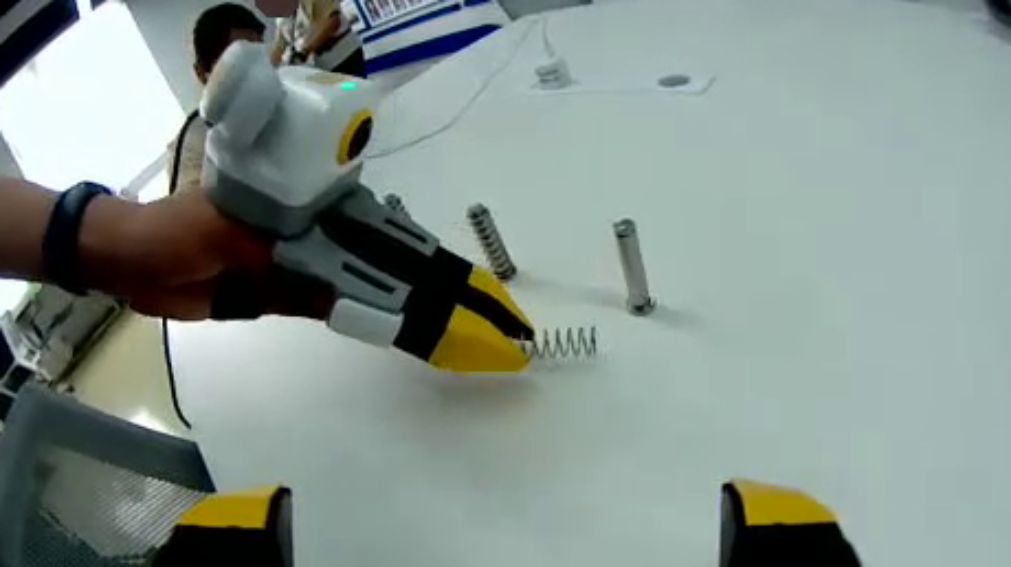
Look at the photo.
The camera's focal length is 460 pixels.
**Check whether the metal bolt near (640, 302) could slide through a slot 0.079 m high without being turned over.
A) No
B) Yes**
B

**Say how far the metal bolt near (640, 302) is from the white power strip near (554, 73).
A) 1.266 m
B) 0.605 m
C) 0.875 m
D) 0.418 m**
D

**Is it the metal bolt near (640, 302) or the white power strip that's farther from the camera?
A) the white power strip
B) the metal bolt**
A

